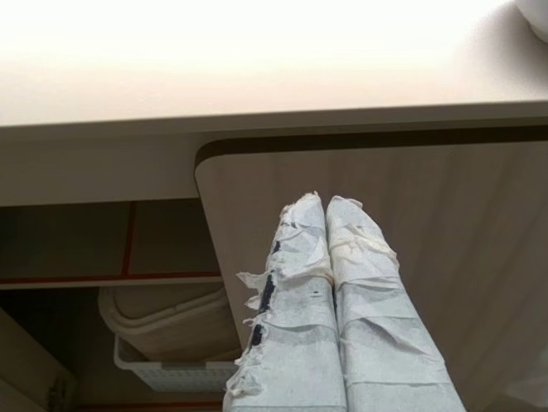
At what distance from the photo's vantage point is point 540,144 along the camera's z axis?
397 millimetres

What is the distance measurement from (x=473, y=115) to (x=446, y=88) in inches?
1.04

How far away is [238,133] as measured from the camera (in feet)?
1.296

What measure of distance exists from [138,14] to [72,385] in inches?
34.31

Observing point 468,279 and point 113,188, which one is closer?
point 113,188

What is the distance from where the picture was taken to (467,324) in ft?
2.147

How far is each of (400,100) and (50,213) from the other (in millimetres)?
666

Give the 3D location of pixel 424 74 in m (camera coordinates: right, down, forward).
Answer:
(0.108, -0.093, 0.391)

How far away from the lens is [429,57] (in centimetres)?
40.3

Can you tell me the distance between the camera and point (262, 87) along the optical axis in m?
0.388

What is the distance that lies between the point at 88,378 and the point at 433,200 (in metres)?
0.912

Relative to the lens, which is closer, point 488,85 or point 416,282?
point 488,85

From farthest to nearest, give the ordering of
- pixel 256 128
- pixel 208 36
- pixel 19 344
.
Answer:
1. pixel 19 344
2. pixel 208 36
3. pixel 256 128

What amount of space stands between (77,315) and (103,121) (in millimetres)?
895

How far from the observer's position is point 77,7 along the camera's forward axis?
45.9cm

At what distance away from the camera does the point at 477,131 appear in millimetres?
395

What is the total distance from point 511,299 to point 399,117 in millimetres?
335

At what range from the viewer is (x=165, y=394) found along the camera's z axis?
1.064 meters

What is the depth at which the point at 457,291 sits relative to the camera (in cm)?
58.3

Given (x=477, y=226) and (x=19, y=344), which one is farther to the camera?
(x=19, y=344)

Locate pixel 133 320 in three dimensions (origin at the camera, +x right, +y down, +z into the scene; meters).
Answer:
(-0.229, 0.185, 0.867)

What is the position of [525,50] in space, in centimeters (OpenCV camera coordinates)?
(18.5, -11.4, 40.3)

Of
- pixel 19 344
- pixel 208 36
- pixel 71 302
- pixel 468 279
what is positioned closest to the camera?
pixel 208 36
